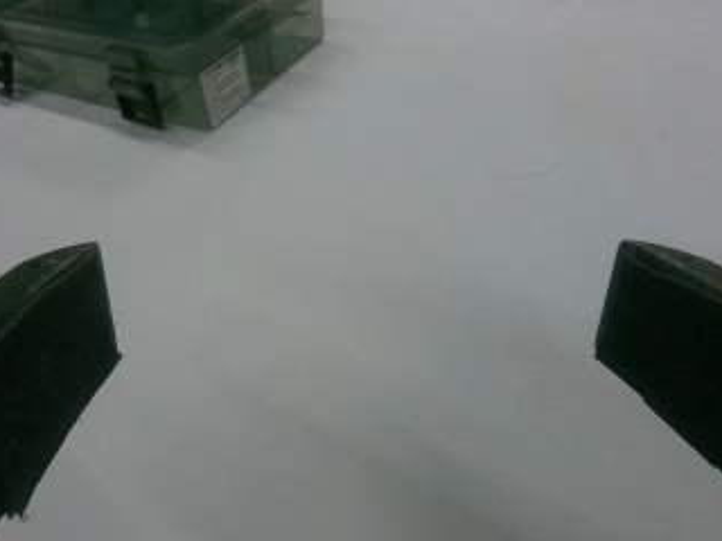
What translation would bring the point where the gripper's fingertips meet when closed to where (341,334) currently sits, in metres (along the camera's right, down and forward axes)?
(-0.006, 0.015, 0.054)

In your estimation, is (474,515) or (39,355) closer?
(39,355)

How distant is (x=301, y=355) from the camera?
161 mm

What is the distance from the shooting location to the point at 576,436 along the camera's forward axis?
0.14m

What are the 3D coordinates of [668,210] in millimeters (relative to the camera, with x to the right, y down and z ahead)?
(120, -24, 203)

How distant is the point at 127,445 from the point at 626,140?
242 mm

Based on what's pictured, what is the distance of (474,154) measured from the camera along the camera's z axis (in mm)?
234

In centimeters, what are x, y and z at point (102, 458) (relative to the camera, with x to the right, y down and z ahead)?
(-7.6, 5.5, 13.7)

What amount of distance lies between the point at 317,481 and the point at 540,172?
0.533 feet

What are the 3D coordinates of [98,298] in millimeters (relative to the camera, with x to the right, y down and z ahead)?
(-45, 5, 80)

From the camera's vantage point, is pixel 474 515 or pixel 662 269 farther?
pixel 474 515

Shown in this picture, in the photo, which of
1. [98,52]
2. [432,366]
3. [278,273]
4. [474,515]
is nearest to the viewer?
[474,515]

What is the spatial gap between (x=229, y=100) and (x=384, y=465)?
20.6 centimetres

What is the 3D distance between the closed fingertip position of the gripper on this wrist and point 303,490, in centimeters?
5.8

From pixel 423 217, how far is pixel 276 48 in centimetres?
15.2

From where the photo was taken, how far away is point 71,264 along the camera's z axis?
0.242 ft

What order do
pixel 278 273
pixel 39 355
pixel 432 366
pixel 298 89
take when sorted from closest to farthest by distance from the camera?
pixel 39 355 < pixel 432 366 < pixel 278 273 < pixel 298 89

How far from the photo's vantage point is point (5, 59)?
0.27m

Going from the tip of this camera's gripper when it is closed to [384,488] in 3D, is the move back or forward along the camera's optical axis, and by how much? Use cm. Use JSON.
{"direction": "forward", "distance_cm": 1.9}

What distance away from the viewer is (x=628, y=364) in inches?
3.48

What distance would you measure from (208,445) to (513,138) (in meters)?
0.19

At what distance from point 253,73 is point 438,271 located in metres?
0.17

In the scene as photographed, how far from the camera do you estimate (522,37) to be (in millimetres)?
318

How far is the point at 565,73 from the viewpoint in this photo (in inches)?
11.13

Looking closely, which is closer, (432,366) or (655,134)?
(432,366)

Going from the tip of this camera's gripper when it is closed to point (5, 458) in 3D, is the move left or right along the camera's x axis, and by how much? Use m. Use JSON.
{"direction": "left", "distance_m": 0.043}

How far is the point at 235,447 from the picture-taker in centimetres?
14.0
